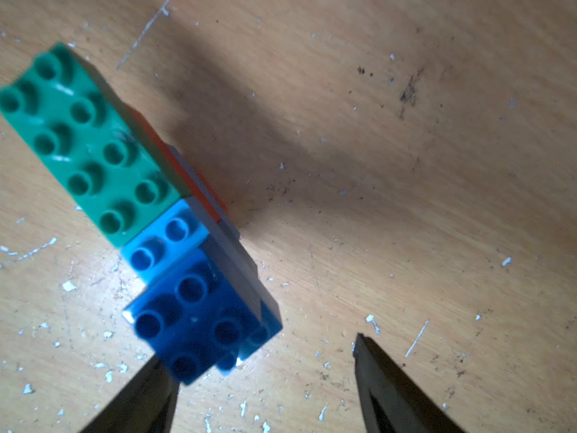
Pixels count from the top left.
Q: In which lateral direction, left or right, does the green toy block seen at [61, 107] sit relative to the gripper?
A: left
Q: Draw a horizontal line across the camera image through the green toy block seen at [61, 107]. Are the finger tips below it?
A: yes
